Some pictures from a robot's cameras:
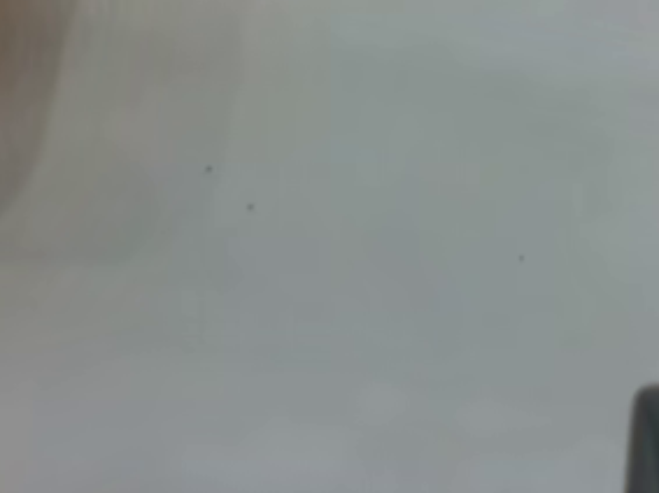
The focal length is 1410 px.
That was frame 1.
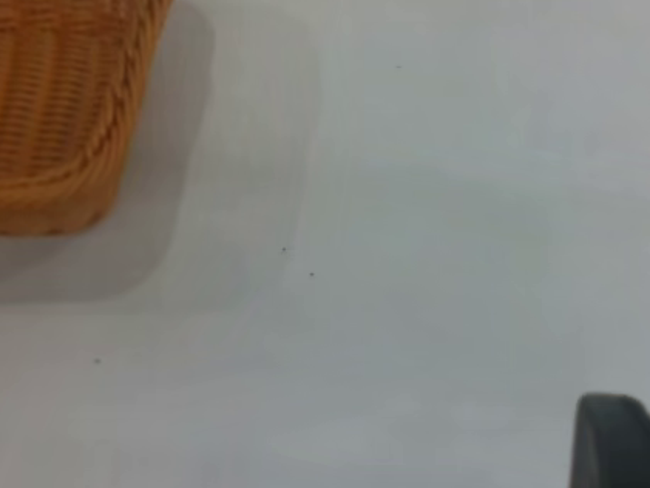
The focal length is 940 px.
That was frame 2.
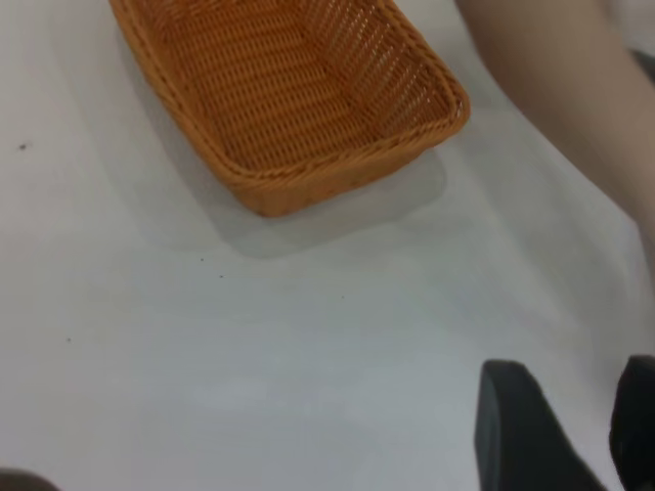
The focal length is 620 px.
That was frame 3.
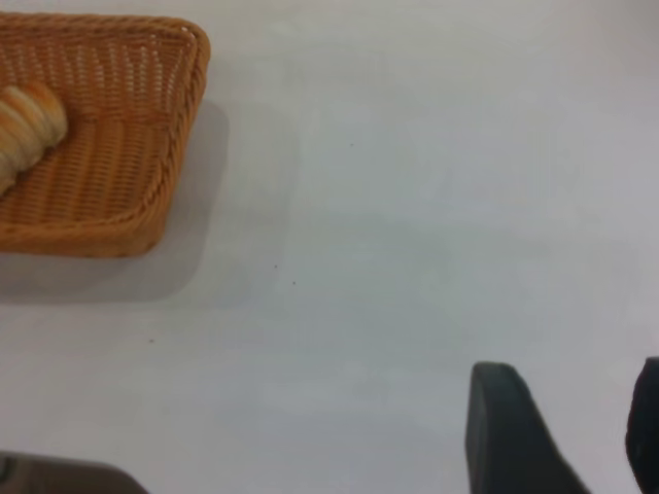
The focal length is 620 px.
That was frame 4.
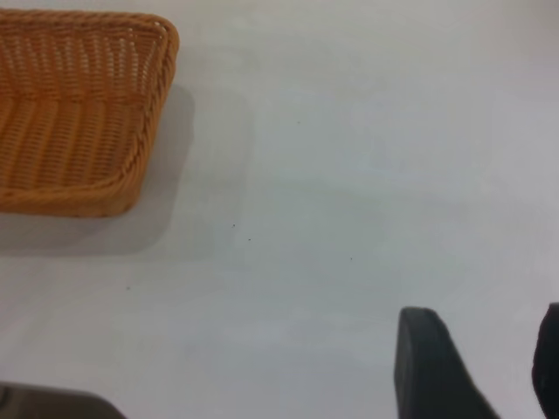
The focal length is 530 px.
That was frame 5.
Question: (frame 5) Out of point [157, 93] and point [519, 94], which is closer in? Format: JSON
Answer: {"estimate": "point [157, 93]"}

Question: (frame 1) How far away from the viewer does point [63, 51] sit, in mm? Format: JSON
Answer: {"estimate_mm": 496}

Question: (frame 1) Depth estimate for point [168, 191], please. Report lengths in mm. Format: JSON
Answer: {"estimate_mm": 473}

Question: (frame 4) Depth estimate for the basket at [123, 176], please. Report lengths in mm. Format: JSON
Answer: {"estimate_mm": 503}

